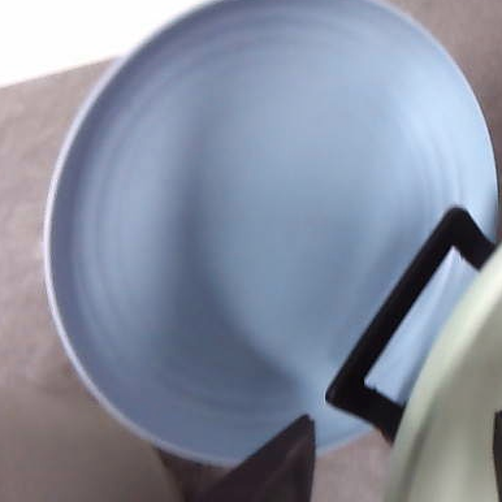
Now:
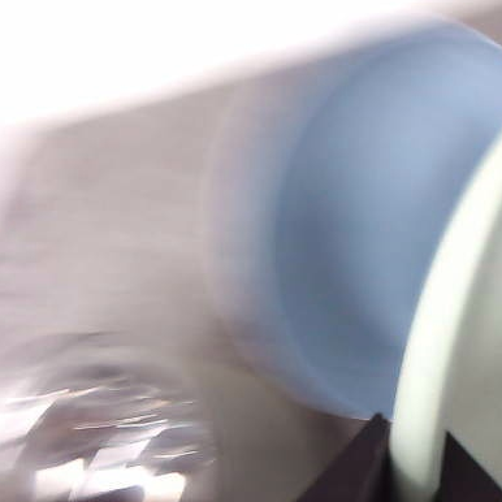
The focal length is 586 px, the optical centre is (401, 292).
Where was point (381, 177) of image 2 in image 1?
[237, 184]
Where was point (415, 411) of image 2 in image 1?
moved
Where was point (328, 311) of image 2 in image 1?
[175, 345]
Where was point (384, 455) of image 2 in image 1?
on the gripper
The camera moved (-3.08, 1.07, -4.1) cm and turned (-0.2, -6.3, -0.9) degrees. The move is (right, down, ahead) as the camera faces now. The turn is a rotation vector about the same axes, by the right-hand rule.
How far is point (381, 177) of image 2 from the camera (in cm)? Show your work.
Match in image 1: (237, 184)
Lens distortion: small
Corrected for the turn = (237, 184) rotated by (0.2, 6.3, 0.9) degrees = (306, 182)
Disparity in x = 306 − 381 = -75 px
Pixels from centre = 306 − 401 = -95 px
Depth = (focal length × move right − pixels from centre × move ahead) ÷ disparity = (586 × (-3.08) − (-95) × (-4.1)) ÷ (-75) = (-1804.88 − 389.5) ÷ (-75) = -2194.38 ÷ (-75) = 29.3 cm
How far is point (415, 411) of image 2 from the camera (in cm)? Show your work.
Match in image 1: it moved, so can't triangulate
Depth by eye ≈ 9.4 cm
